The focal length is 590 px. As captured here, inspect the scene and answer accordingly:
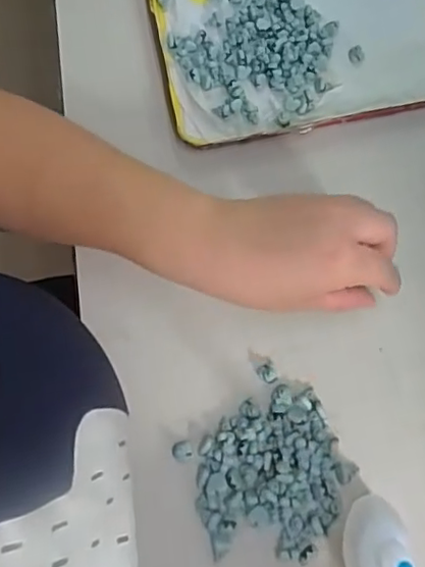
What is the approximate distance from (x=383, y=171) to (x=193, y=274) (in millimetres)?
183

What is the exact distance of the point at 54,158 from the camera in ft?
1.17

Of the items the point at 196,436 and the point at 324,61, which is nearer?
the point at 196,436

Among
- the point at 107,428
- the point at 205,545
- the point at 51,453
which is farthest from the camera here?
the point at 205,545

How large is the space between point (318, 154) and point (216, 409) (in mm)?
192

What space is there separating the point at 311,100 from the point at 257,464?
25.8 centimetres

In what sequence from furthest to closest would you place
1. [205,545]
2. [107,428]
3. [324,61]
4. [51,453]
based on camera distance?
[324,61], [205,545], [107,428], [51,453]

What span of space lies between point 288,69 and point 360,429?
266mm

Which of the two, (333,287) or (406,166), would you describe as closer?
(333,287)

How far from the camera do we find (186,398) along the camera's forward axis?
16.22 inches

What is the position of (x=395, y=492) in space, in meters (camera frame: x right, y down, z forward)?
(0.116, 0.125, 0.404)

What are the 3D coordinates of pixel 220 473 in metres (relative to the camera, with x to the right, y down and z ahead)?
(0.007, 0.108, 0.389)

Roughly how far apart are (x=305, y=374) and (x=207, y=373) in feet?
0.21

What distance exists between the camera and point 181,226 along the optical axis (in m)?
0.34

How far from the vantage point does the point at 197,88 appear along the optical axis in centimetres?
45.2

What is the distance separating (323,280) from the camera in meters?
0.33

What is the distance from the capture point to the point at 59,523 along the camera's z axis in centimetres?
29.2

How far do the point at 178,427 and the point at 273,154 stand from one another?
196 millimetres

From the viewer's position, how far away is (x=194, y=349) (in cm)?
41.8

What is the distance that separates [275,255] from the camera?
1.066ft

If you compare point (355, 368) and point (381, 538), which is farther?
point (355, 368)

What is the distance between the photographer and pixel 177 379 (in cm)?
41.5

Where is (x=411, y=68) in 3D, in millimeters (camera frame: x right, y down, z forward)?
(161, -172, 447)
